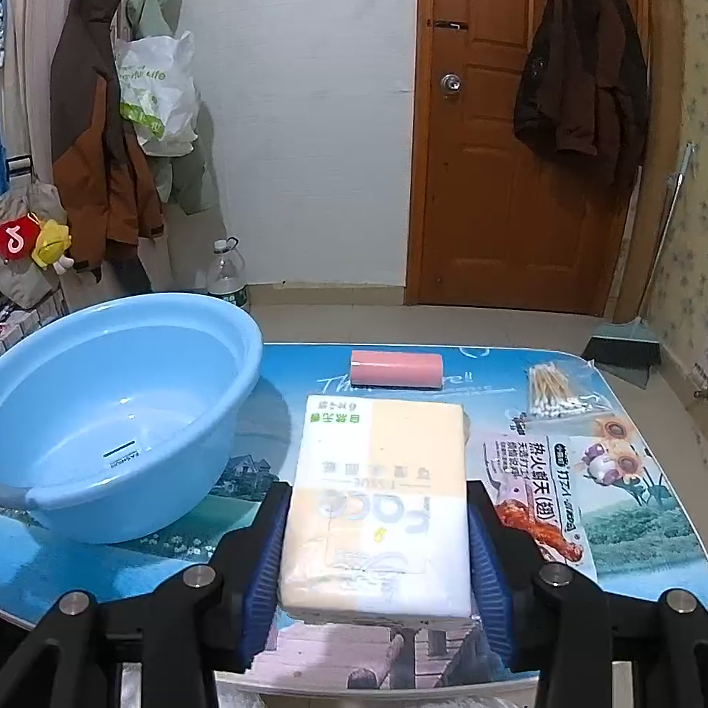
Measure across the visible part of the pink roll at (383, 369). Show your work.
Real size ≈ 8.6 cm
Endpoints: (350, 368), (443, 372)
Apparent size = √((443 - 350)² + (372 - 368)²) = 93 px
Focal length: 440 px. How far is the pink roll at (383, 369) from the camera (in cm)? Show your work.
Distance = focal length · real size / apparent size = 440 · 8.6 / 93 = 40.7 cm
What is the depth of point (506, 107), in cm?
129.7
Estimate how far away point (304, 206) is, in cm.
155.0
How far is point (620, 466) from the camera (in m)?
0.328
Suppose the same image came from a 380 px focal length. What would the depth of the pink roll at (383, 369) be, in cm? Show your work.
Distance = focal length · real size / apparent size = 380 · 8.6 / 93 = 35.1 cm
